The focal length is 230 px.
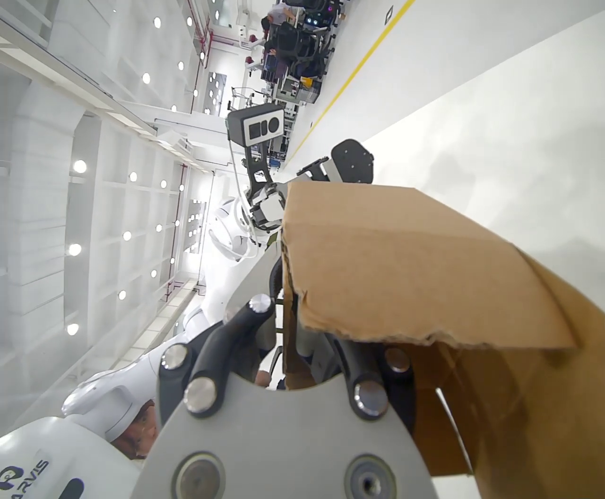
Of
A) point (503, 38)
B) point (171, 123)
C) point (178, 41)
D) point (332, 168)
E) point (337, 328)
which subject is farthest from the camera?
point (178, 41)

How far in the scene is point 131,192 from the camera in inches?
202.29

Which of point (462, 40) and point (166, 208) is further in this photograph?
point (166, 208)

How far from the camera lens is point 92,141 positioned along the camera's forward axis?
157.69 inches

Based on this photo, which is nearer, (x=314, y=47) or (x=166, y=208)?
(x=314, y=47)

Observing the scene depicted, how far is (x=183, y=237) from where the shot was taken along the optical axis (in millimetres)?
6866

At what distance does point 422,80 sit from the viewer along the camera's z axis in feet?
4.021

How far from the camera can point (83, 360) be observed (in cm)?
396.6

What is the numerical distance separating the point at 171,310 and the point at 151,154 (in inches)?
165.72

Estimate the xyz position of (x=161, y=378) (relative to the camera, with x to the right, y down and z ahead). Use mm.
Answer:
(-40, 43, 63)

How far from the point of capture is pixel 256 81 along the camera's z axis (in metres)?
4.960

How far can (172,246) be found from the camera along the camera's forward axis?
6840mm

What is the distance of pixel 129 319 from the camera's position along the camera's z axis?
528.8cm

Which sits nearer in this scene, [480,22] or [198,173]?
[480,22]

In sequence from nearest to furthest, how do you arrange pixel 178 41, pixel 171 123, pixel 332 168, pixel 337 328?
pixel 337 328
pixel 332 168
pixel 171 123
pixel 178 41

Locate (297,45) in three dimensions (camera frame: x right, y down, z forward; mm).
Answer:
(45, -2630, 3021)

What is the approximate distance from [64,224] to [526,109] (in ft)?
17.962

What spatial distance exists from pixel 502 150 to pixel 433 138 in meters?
0.117

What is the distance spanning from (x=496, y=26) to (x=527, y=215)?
1.231 meters

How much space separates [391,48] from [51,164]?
4892 mm

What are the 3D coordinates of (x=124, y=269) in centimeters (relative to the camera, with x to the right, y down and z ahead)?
(-404.4, 83.6, 517.7)

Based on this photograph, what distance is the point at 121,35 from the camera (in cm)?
388.7

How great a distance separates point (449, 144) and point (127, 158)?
6.331m
